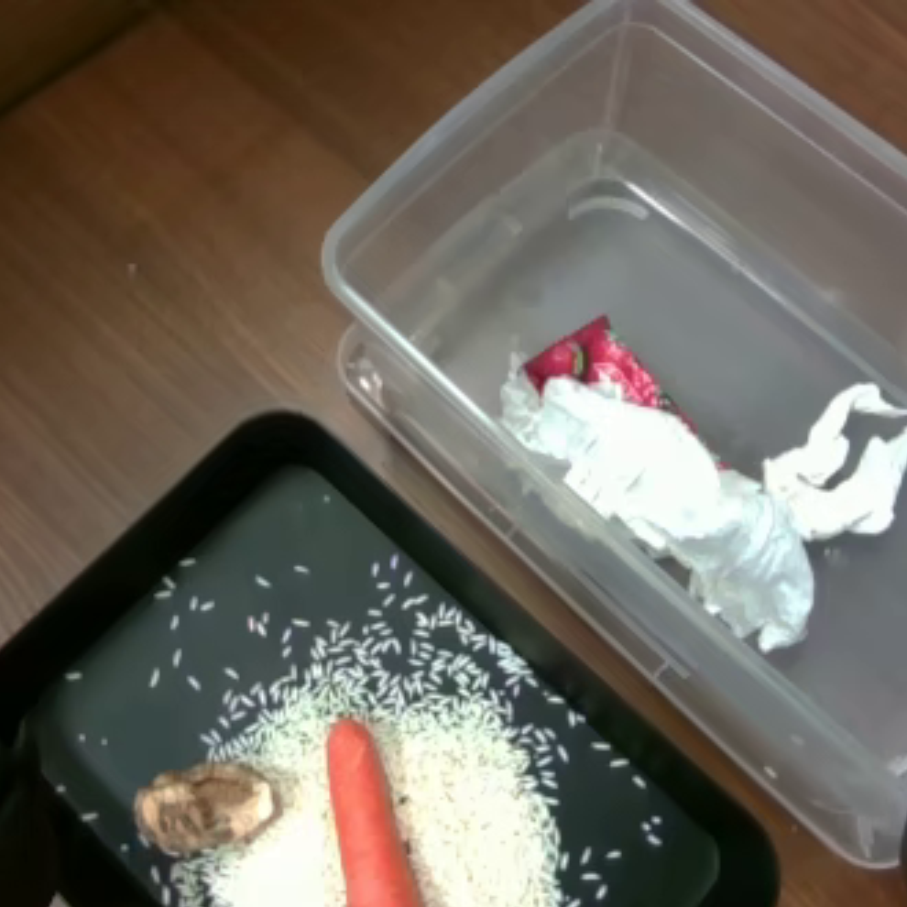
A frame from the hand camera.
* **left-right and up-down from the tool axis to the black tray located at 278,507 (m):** left: 0.088, then down: 0.104
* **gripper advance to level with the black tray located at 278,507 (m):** 0.278
